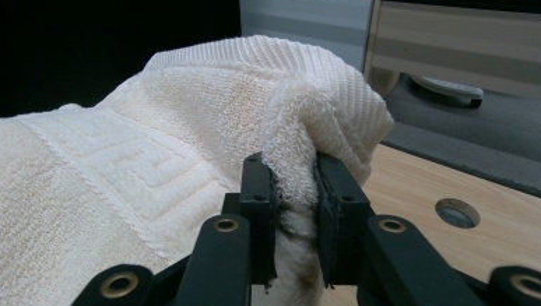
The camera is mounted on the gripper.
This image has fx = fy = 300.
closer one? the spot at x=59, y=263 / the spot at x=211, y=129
Closer: the spot at x=59, y=263
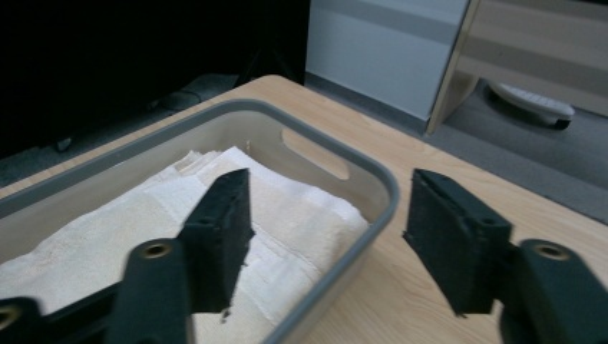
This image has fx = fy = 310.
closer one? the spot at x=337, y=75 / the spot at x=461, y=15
Closer: the spot at x=461, y=15
